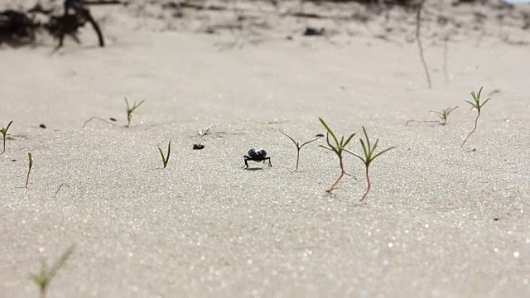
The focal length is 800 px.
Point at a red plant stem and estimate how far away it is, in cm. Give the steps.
Location: (368, 185)
Opposite edges: (361, 201), (368, 165)
Span in pixels = sqrt((368 - 361)**2 + (201 - 165)**2) = 37 px
Physical span ~ 1.8 cm
Depth = focal length * physical span / span in pixels = 800 * 1.8 / 37 = 38.9 cm
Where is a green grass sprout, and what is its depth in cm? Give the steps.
Location: (368, 158)
Opposite edges: (361, 201), (365, 128)
Span in pixels = sqrt((365 - 361)**2 + (201 - 128)**2) = 73 px
Physical span ~ 3.5 cm
Depth = focal length * physical span / span in pixels = 800 * 3.5 / 73 = 38.4 cm
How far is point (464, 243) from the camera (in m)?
0.341
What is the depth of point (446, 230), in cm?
35.3
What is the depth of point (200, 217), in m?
0.369
